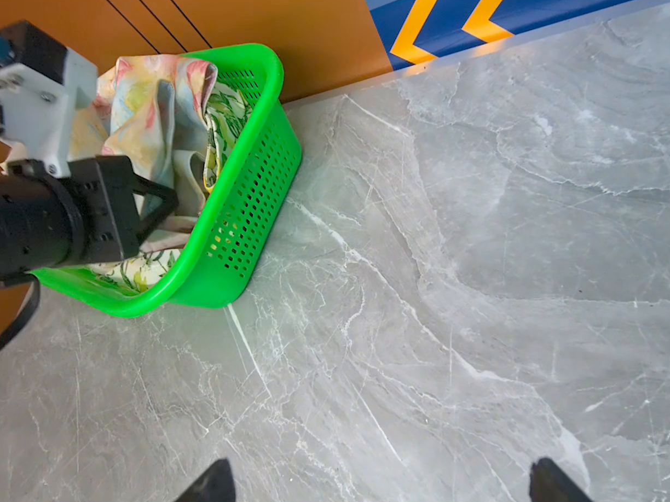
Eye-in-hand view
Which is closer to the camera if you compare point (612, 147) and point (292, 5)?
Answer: Point (612, 147).
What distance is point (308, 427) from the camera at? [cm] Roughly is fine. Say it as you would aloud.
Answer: Twenty-nine centimetres.
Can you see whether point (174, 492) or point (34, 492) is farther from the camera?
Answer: Point (34, 492).
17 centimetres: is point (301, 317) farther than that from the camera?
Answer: Yes.
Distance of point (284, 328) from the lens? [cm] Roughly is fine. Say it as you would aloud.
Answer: Thirty-five centimetres.
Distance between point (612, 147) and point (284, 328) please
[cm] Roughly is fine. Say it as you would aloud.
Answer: Thirty-one centimetres.
